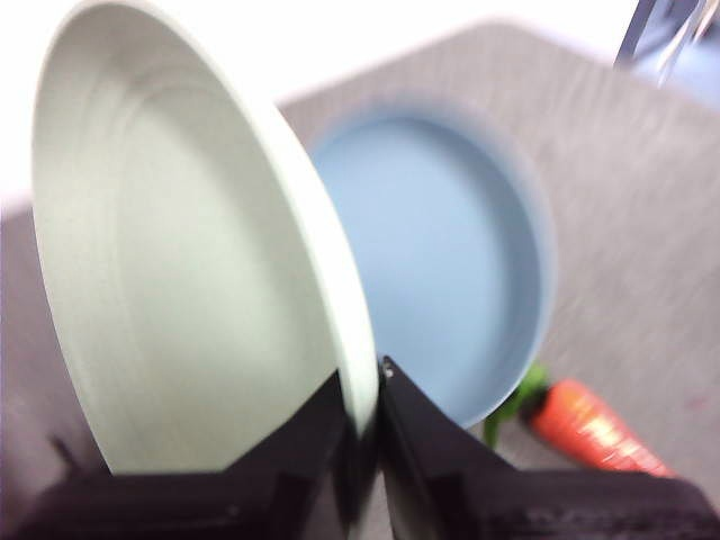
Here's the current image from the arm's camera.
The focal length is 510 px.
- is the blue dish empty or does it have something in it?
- looks empty
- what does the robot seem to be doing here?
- moving a plate
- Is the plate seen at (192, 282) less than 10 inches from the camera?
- yes
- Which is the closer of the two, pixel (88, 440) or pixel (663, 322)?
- pixel (88, 440)
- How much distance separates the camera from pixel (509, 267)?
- about 11.4 inches
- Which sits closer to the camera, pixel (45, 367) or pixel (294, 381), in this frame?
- pixel (294, 381)
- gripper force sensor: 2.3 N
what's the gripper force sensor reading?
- 2.3 N
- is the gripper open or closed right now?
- it's closed on the rim of a pale green plate.
